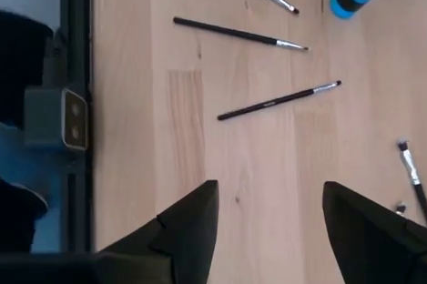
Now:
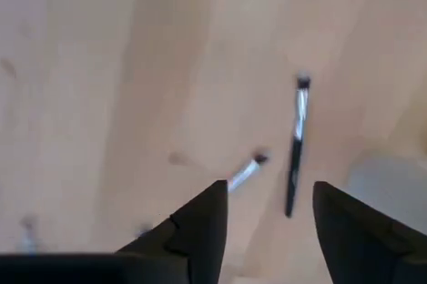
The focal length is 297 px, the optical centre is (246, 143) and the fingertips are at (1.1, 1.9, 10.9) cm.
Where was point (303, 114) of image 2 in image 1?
[412, 165]
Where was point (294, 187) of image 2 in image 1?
out of view
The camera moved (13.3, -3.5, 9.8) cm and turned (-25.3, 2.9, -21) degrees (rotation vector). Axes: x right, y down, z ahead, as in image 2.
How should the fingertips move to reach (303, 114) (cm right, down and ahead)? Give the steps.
Match in image 1: (412, 165)
Lens distortion: small
Corrected for the turn = (412, 165) rotated by (25.3, -2.9, 21) degrees = (401, 91)
Parallax in x = 401 - 303 = 98 px
Pixels from centre = 401 - 246 = 155 px
Depth = (focal length · move right - pixels from centre · move ahead) / parallax = (297 · 13.3 - 155 · 9.8) / 98 = (3950.1 - 1519) / 98 = 2431.1 / 98 = 24.8 cm
Right of the camera = (x - centre x) · depth / focal length = (303 - 246) · 24.8 / 297 = 4.8 cm
Down from the camera = (y - centre y) · depth / focal length = (114 - 143) · 24.8 / 297 = -2.4 cm
Offset = (right, down, depth) - fingertips = (4.8, -2.4, 24.8) - (1.1, 1.9, 10.9) = (3.7, -4.3, 13.9) cm
Would the fingertips close on that exact spot? no
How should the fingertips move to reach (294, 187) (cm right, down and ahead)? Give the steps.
Match in image 1: out of view, so can't triangulate
Depth by eye ≈ 27.2 cm
Right of the camera = (x - centre x) · depth / focal length = (294 - 246) · 27.2 / 297 = 4.4 cm
Down from the camera = (y - centre y) · depth / focal length = (187 - 143) · 27.2 / 297 = 4.0 cm
Offset = (right, down, depth) - fingertips = (4.4, 4.0, 27.2) - (1.1, 1.9, 10.9) = (3.3, 2.1, 16.3) cm
Would the fingertips close on that exact spot? no
